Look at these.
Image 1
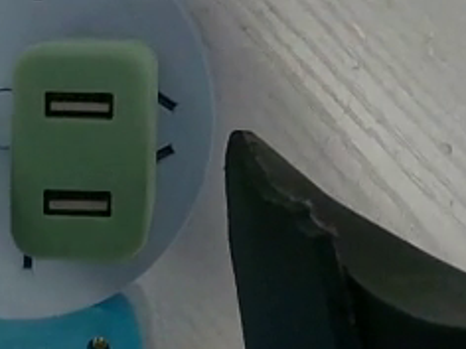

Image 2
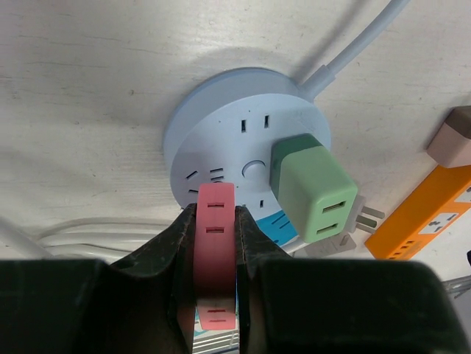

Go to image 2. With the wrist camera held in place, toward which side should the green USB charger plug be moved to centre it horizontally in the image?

left

